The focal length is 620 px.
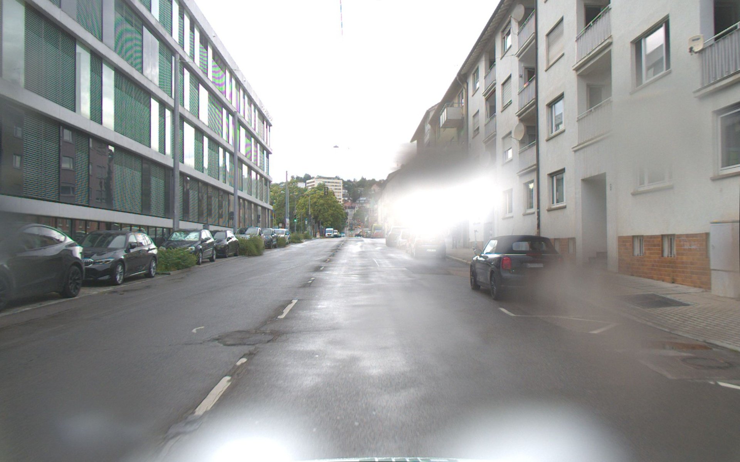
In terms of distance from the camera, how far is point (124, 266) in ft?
57.4

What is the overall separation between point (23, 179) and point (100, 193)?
6.63 metres

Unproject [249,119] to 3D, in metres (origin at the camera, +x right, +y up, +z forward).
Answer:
(-13.77, 11.23, 67.82)

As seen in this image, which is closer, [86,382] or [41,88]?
[86,382]

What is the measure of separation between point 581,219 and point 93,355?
58.7 ft

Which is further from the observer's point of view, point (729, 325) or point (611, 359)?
point (729, 325)

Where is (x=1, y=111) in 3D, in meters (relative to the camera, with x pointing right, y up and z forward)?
(-12.31, 3.61, 20.45)

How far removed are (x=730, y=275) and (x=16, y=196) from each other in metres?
21.6

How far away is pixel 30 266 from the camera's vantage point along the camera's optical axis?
40.2 ft

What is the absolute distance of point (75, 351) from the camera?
7.87 m

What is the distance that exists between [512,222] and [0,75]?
74.6 feet

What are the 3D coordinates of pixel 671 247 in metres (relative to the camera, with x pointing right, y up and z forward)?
(7.59, -0.49, 15.96)

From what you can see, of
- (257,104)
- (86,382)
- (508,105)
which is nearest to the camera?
(86,382)

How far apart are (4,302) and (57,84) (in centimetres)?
1561

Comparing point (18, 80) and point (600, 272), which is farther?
point (18, 80)

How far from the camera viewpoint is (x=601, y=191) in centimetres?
2102

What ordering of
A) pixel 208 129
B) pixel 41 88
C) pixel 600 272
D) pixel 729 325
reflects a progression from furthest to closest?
pixel 208 129 > pixel 41 88 > pixel 600 272 > pixel 729 325

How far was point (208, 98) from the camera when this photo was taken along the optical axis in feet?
162

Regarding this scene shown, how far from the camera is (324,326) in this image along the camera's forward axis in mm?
9696

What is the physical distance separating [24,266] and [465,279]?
475 inches

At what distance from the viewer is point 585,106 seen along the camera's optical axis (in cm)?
2214

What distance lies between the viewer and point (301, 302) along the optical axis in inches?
504

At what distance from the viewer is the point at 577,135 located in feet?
73.0
